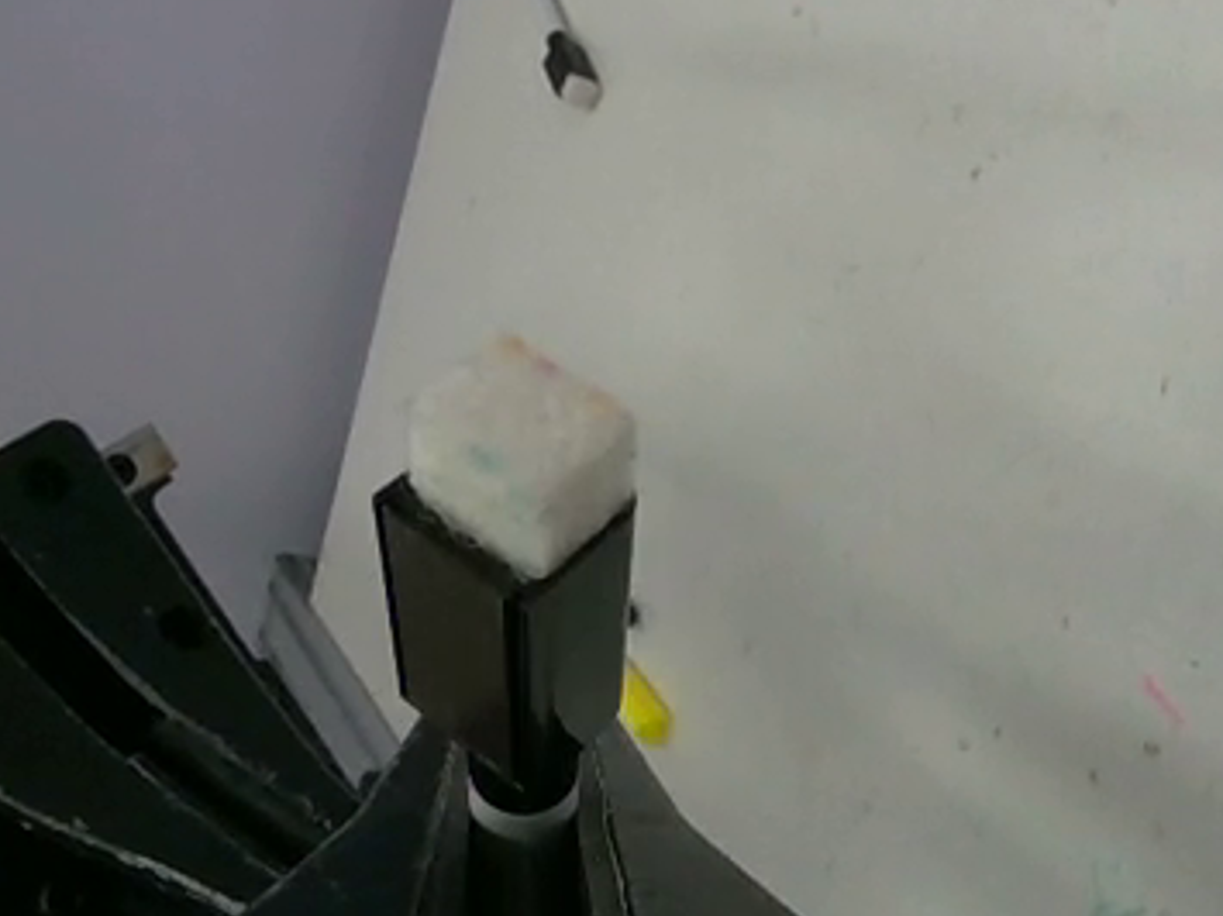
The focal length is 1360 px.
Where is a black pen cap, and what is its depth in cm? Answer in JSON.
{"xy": [511, 597], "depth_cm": 8.4}
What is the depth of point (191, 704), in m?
0.185
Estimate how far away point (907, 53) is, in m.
0.360
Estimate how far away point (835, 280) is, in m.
0.377
